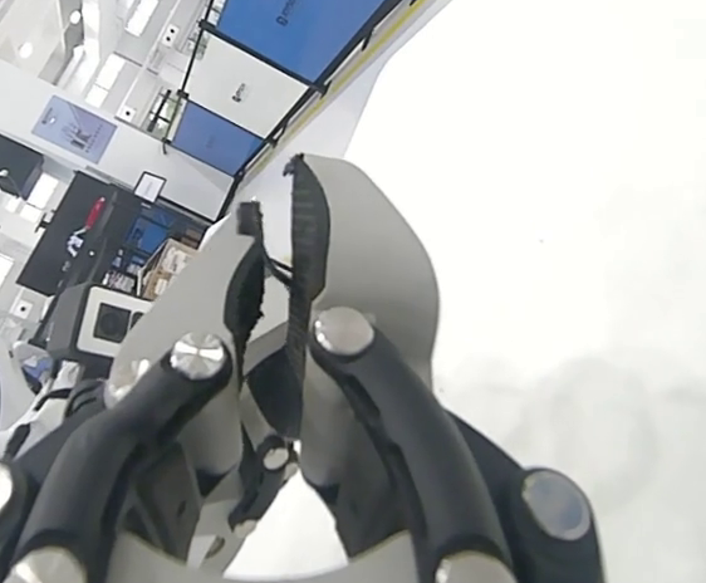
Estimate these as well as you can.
Between point 587,165 and point 45,1, the one that comes first in depth is point 587,165.
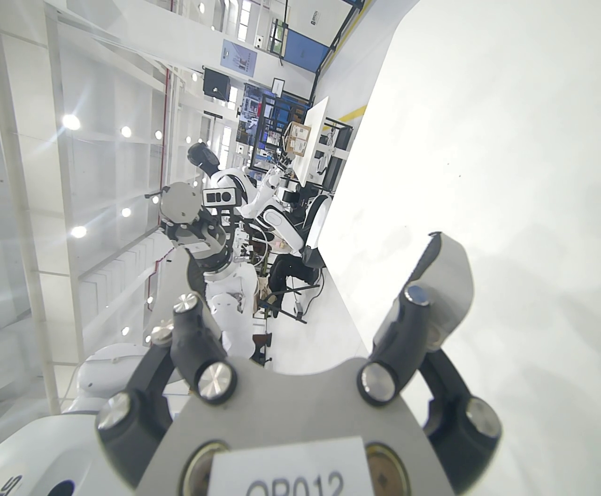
Between point 145,76 and point 70,78, the one that comes first in depth is point 70,78.
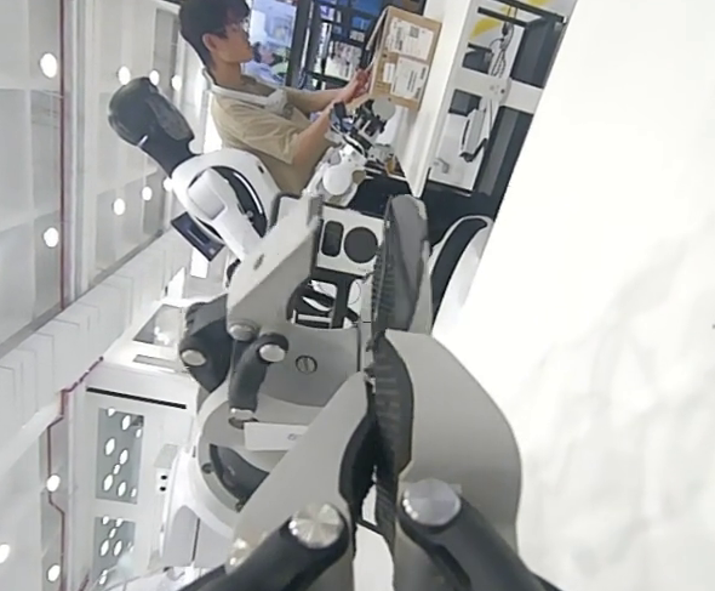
Between point 446,66 and point 28,477, the one that comes first in depth is point 446,66.
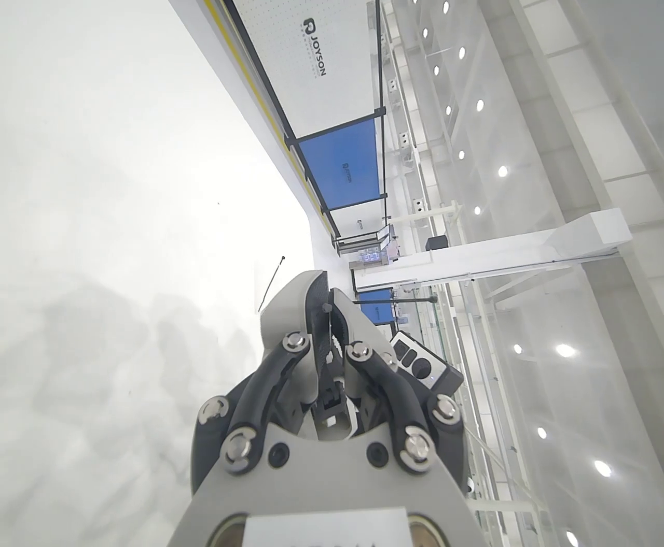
Between point 584,435 and point 492,396, the one that comes first in depth is point 584,435.
